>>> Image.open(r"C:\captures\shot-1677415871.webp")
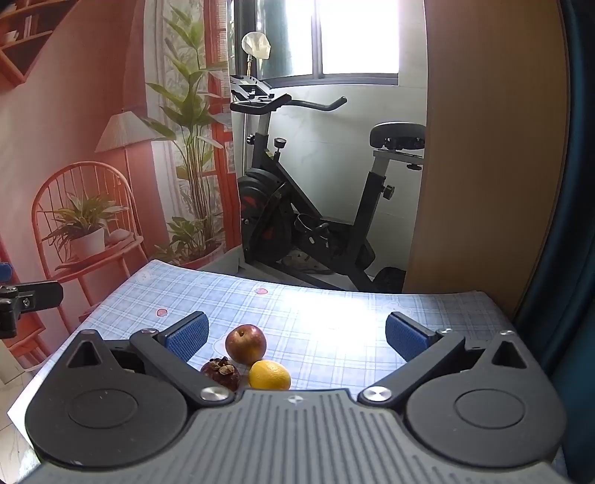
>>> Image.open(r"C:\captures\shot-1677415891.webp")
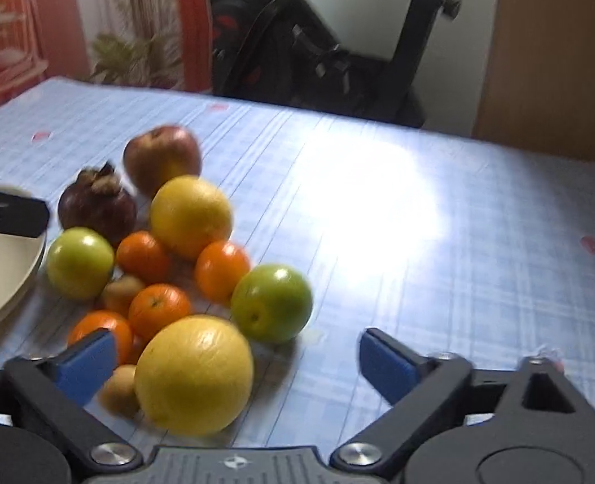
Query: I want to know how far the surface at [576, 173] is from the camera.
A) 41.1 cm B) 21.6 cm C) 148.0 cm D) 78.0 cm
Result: A
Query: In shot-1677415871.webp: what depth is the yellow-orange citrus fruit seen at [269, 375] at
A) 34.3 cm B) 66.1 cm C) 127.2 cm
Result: A
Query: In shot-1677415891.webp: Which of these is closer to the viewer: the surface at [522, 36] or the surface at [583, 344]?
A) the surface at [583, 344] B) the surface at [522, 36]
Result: A
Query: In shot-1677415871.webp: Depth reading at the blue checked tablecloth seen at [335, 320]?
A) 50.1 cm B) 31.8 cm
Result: A
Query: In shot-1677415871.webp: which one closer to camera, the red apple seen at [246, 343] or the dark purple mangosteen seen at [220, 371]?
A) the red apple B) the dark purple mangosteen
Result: B
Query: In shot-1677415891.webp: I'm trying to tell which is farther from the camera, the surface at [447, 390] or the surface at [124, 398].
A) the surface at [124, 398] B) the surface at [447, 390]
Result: A
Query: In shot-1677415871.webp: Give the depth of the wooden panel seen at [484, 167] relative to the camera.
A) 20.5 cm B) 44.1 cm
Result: B
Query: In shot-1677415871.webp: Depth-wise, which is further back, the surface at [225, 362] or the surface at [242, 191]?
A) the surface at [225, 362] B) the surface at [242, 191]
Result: B
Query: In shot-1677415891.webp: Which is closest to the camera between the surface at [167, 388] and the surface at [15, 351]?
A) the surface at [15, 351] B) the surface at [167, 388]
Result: B
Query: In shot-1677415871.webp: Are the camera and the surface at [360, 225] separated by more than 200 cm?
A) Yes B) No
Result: B
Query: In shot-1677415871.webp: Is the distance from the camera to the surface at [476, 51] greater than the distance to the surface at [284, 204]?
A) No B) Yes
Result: A
